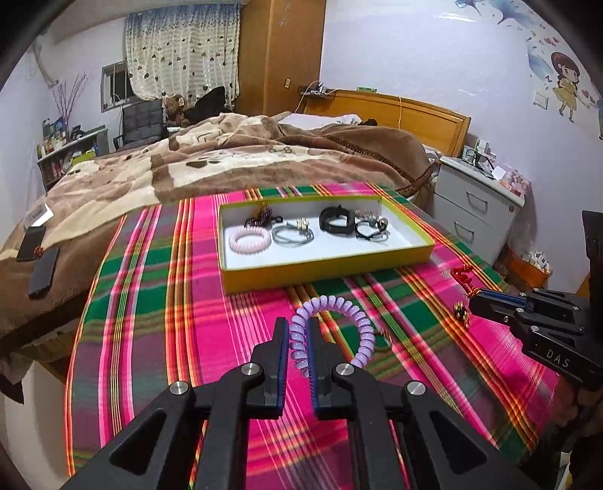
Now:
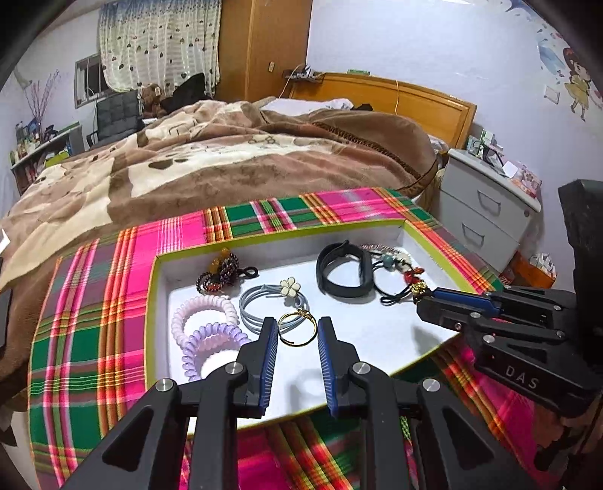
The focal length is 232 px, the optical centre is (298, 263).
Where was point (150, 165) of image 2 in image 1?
[187, 164]
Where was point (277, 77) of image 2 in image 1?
[293, 93]
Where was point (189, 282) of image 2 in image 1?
[238, 224]
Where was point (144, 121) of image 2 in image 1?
[168, 129]
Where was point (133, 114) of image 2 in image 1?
[157, 122]
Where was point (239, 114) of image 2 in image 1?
[259, 127]
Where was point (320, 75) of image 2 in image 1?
[332, 92]
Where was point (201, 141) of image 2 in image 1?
[227, 148]
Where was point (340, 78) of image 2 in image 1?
[350, 95]
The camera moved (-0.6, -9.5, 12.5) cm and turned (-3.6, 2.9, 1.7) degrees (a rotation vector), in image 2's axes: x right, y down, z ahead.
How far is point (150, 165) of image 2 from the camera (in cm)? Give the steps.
Match in image 1: (187, 164)
Lens distortion: too large to triangulate
Estimated depth ≈ 53.7 cm
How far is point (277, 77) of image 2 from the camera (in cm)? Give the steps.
Match in image 1: (293, 93)
Lens distortion: too large to triangulate
Estimated depth ≈ 144.1 cm
